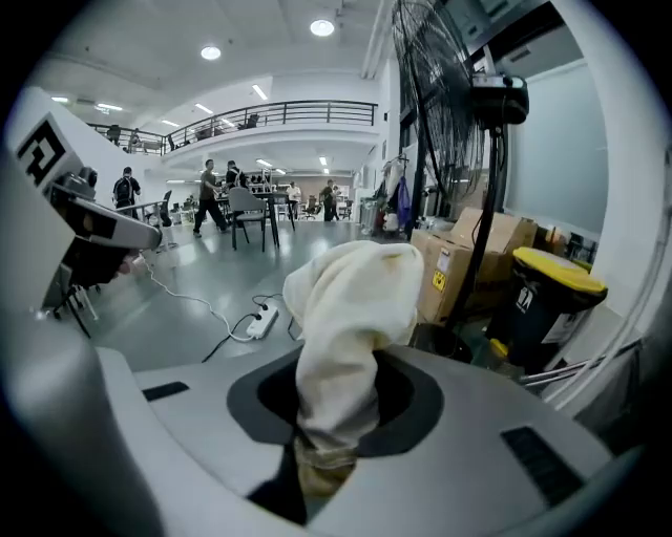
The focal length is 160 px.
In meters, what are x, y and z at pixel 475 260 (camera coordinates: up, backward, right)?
(0.008, -0.444, 0.465)

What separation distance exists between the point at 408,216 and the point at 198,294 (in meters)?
3.02

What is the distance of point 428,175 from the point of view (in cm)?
219.7

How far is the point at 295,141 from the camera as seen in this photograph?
13.327ft

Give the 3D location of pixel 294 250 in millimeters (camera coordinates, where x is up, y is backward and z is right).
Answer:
(171, -2048, -579)

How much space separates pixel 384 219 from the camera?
2.87 metres

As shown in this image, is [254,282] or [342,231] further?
[342,231]

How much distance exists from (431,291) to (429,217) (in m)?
0.74

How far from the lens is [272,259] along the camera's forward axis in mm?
1698

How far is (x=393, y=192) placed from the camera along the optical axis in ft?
8.56

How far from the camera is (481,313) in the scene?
2.618ft

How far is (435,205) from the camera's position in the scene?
2009 millimetres

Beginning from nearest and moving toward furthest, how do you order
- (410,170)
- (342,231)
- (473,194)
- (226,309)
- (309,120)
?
(226,309)
(473,194)
(410,170)
(342,231)
(309,120)

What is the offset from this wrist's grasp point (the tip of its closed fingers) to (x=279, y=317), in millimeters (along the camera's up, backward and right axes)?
(-263, -759, -333)

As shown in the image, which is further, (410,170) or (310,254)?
(410,170)

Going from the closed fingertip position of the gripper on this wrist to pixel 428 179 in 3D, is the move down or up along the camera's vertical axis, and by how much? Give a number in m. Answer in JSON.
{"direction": "up", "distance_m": 1.406}

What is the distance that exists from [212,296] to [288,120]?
5.62 metres

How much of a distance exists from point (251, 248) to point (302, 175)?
179.23 inches

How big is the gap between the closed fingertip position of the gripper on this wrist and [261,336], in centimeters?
77.6

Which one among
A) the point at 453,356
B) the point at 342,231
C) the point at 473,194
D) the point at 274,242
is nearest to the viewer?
the point at 453,356

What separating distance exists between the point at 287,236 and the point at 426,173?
265.4cm

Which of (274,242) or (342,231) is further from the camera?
(342,231)

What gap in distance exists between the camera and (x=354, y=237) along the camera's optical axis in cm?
294.1

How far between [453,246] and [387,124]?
4.07 meters

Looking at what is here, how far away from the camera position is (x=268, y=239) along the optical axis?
250.3 cm

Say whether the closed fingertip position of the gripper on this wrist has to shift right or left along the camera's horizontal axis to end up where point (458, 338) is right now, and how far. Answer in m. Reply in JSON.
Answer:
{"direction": "right", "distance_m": 0.651}

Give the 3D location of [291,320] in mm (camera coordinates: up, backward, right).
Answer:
(-325, -851, -266)
